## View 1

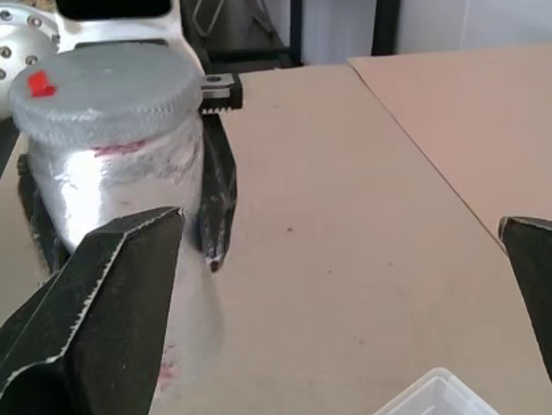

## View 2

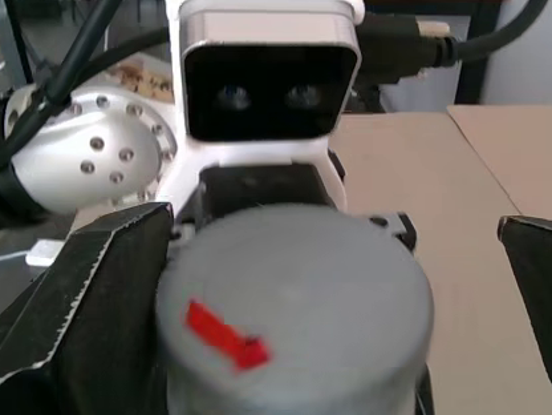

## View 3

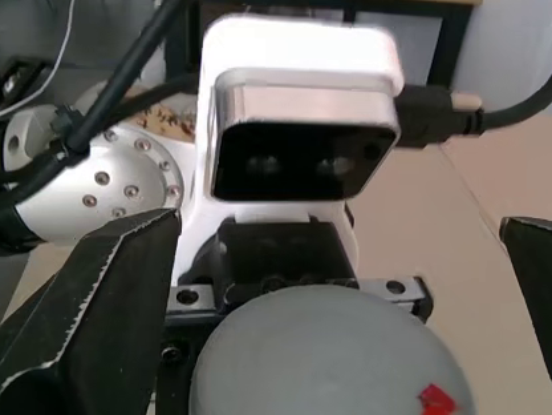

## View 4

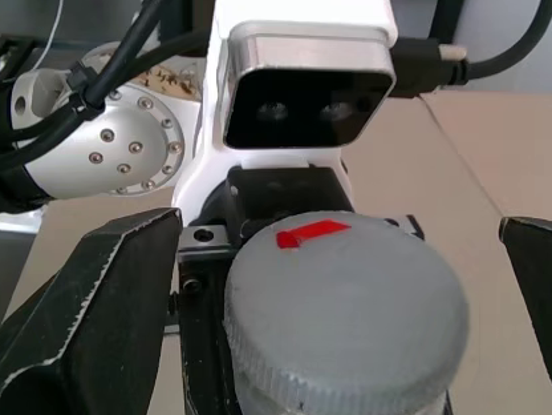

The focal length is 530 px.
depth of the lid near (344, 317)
Along the camera's viewing axis, the lid near (344, 317) is 9.3 centimetres out.

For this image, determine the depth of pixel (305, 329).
Measured from the camera, pixel (305, 329) is 9.1 centimetres away.

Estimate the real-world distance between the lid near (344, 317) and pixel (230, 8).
A string stretched from the lid near (344, 317) to pixel (230, 8) would measure 7.7 centimetres.

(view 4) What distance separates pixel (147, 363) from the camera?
The camera's distance to pixel (147, 363) comes out to 8.2 centimetres.

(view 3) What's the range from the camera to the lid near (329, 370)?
The camera's distance to the lid near (329, 370) comes out to 9.6 centimetres.

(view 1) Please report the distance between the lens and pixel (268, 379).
From the lens, pixel (268, 379) is about 30.5 centimetres away.

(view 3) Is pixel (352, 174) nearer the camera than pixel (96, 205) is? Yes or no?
Yes

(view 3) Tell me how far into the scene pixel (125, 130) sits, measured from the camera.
By my estimate, pixel (125, 130) is 21.4 centimetres from the camera.

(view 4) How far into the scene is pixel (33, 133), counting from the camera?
The camera's distance to pixel (33, 133) comes out to 21.2 centimetres.

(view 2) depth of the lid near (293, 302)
The z-distance from the camera to the lid near (293, 302) is 8.6 centimetres.

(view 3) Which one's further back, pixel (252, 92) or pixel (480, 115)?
Of pixel (252, 92) and pixel (480, 115), the camera is farther from pixel (480, 115).

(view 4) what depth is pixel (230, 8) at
Pixel (230, 8) sits 12.3 centimetres from the camera.

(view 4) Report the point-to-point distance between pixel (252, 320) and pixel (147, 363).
The estimated distance from pixel (147, 363) to pixel (252, 320) is 2.0 centimetres.

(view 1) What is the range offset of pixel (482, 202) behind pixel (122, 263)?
The offset in depth of pixel (482, 202) relative to pixel (122, 263) is 36.3 centimetres.

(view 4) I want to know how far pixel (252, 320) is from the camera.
Pixel (252, 320) sits 9.4 centimetres from the camera.

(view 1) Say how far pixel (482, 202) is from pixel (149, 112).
Pixel (482, 202) and pixel (149, 112) are 37.1 centimetres apart.

